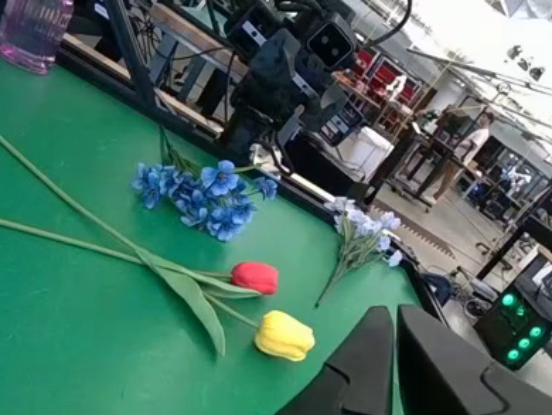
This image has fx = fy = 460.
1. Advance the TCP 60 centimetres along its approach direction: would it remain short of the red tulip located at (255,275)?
No
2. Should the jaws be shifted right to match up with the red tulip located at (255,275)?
No
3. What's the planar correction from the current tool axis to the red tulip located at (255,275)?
9.1 centimetres left, 11.9 centimetres down
